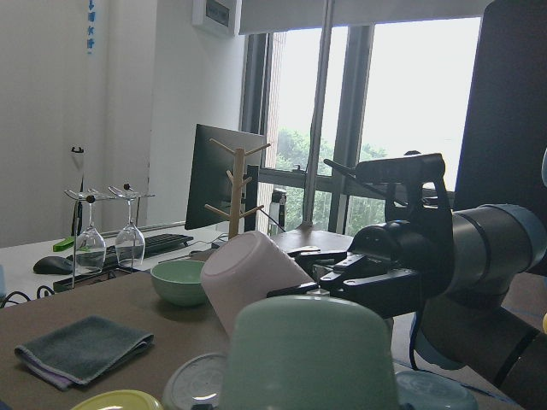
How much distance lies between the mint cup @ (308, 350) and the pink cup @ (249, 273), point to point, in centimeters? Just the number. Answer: 16.0
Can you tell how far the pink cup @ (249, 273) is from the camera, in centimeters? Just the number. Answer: 27.1
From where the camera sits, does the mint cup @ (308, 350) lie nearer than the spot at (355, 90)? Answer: yes
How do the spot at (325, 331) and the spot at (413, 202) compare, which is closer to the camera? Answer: spot at (325, 331)
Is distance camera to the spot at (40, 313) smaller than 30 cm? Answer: no
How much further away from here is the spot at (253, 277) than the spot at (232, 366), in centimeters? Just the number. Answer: 14.9
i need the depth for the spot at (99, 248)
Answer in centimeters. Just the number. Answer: 101.3
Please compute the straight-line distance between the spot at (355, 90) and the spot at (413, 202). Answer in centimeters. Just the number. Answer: 261.1
